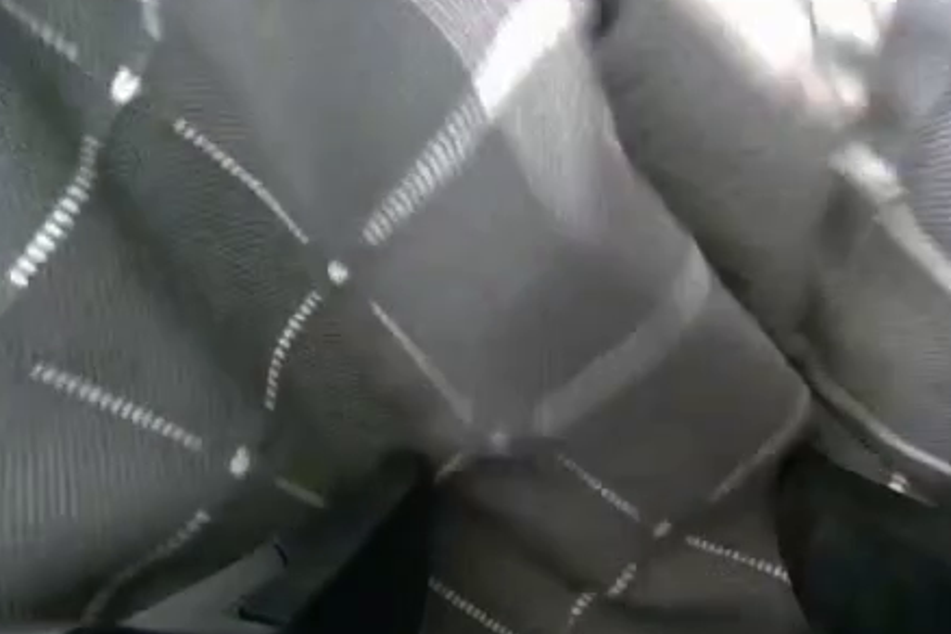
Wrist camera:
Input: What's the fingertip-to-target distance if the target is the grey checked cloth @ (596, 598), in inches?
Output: 0.7 inches.
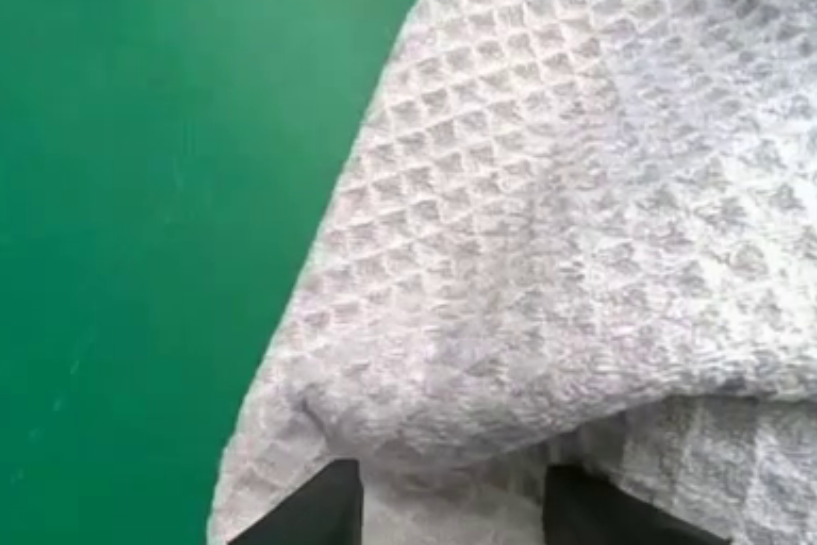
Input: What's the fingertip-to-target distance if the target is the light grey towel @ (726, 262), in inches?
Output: 2.0 inches.
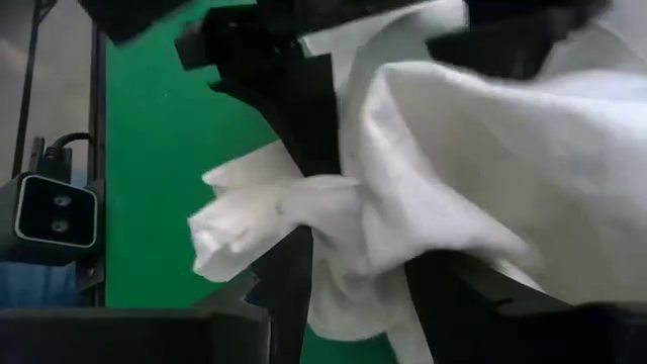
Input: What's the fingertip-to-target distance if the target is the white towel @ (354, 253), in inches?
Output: 0.3 inches.
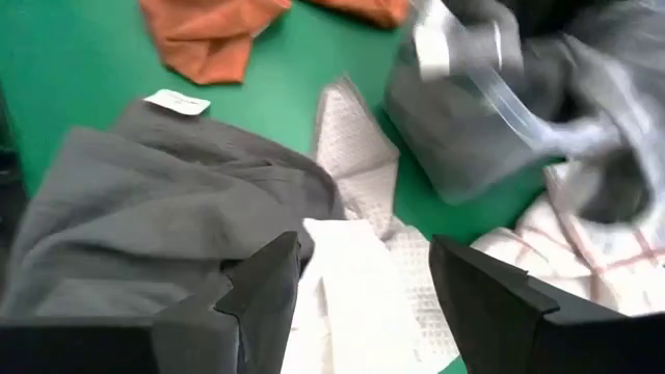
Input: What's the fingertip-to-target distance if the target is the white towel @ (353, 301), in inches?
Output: 5.9 inches.
